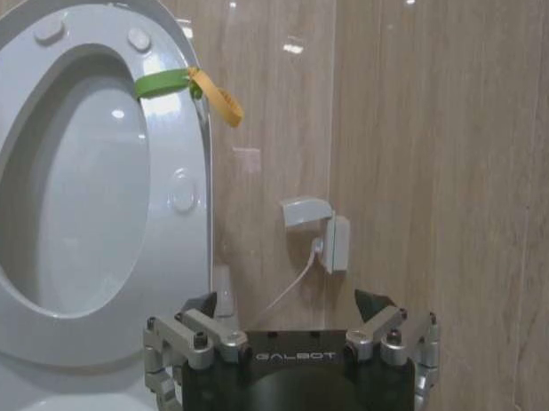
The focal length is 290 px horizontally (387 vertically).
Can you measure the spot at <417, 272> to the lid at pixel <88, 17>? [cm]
Approx. 61.4 cm.
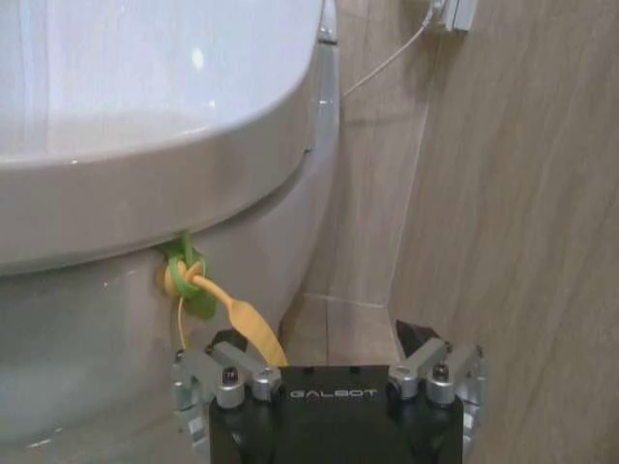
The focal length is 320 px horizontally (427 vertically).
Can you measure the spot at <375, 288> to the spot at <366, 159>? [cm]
Approx. 28.1 cm.
